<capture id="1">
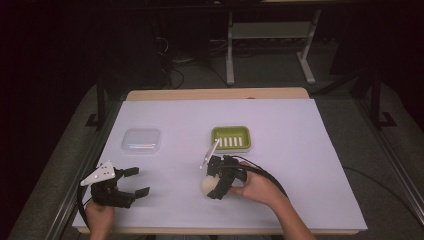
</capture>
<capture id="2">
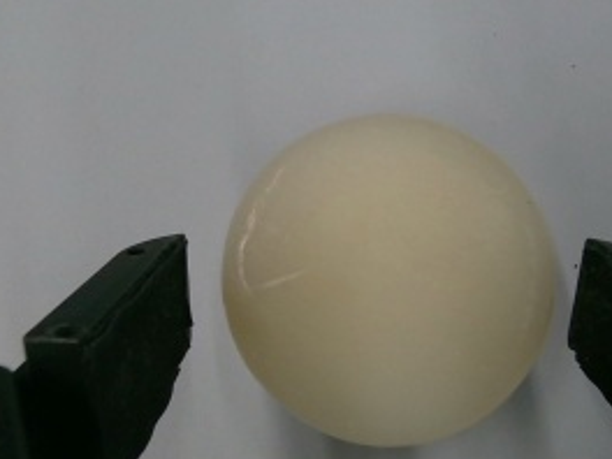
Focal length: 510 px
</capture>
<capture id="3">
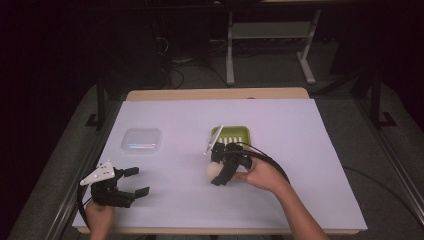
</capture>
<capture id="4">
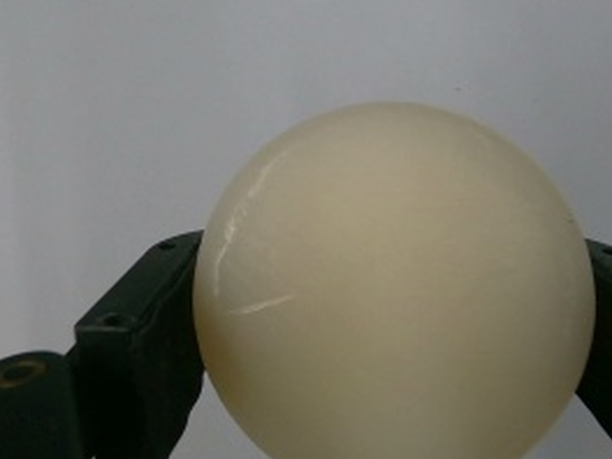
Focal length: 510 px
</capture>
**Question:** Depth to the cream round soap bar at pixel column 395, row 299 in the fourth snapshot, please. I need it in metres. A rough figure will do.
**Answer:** Maybe 0.07 metres.

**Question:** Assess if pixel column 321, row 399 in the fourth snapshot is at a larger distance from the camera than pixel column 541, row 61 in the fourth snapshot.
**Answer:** no

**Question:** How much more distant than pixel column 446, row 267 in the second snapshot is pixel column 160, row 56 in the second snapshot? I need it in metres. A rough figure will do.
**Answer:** Pixel column 160, row 56 in the second snapshot is 0.06 metres farther back.

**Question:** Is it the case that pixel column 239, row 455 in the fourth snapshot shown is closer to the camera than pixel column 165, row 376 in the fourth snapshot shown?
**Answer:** no

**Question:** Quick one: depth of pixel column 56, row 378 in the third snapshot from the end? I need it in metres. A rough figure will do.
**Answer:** About 0.06 metres from the camera.

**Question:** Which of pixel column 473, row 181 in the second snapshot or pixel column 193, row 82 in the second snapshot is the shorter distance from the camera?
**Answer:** It's pixel column 473, row 181 in the second snapshot.

